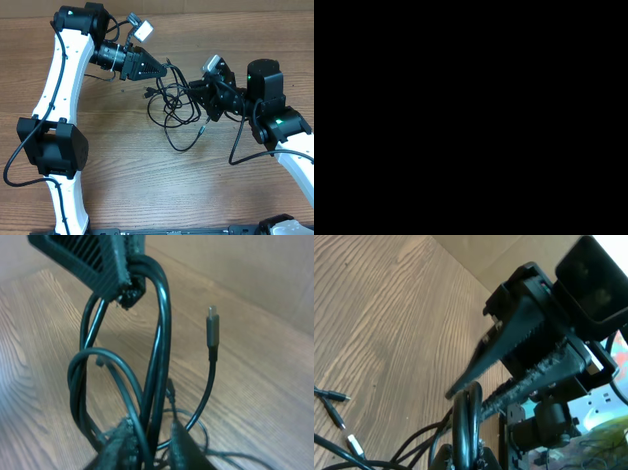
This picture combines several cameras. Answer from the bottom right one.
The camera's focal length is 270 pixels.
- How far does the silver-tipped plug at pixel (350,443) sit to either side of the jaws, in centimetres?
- That's 15.7 cm left.
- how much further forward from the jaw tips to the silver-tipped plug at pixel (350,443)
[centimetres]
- Approx. 19.7 cm.
